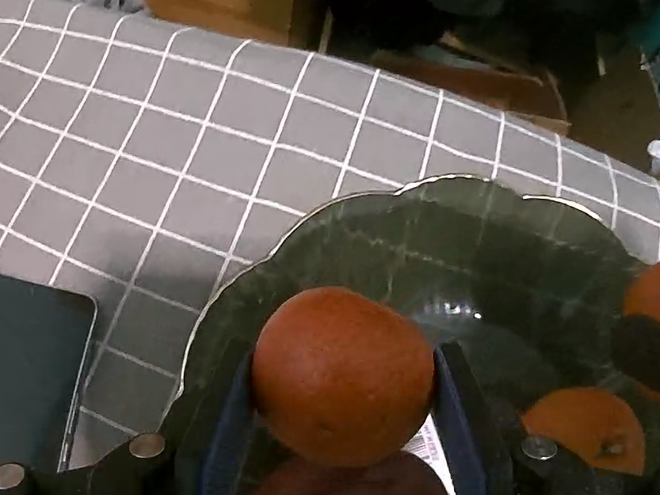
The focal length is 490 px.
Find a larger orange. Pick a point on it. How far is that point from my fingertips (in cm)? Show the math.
Where the fingertips would meet: pixel (339, 355), depth ≈ 13.1 cm
Larger orange: pixel (341, 367), depth ≈ 10.0 cm
Ahead = object depth - fingertip depth = 10.0 - 13.1 = -3.1 cm
Right of the fingertips ≈ 0.0 cm
Down from the fingertips ≈ -0.6 cm
Total distance = √(ahead² + right² + down²) = √((-3.1)² + 0.0² + (-0.6)²) = 3.2 cm
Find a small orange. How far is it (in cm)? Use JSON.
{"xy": [587, 420], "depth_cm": 16.2}
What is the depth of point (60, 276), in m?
0.213
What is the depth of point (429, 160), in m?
0.261
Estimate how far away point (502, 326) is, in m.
0.232
